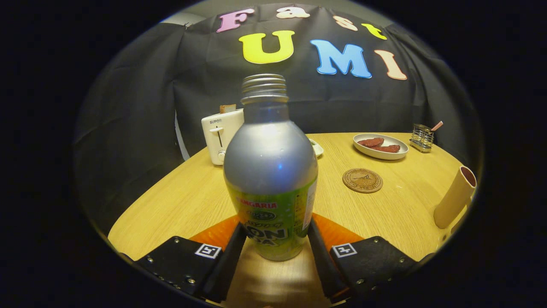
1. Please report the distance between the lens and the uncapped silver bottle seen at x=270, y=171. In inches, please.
2.8
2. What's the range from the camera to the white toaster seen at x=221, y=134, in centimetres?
32.0
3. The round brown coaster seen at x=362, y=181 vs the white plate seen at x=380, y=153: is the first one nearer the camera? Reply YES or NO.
YES
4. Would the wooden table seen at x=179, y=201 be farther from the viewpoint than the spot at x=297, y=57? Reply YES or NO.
NO
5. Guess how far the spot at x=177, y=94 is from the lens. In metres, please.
0.580
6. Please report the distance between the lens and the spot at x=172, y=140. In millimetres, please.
635
